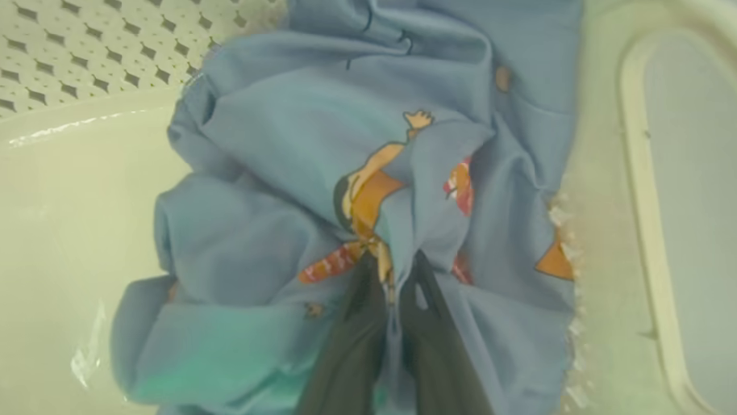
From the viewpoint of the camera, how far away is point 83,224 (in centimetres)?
20.7

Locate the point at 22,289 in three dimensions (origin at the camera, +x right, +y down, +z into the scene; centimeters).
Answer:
(-16.9, 4.0, 20.3)

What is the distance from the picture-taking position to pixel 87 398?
0.210 meters

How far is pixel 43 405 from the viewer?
8.01 inches

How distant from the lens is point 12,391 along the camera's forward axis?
0.197 meters

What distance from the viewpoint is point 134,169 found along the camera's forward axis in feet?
0.671

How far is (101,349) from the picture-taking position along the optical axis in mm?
212

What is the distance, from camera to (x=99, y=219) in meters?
0.209

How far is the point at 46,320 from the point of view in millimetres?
208

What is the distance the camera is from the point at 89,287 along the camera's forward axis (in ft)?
0.693
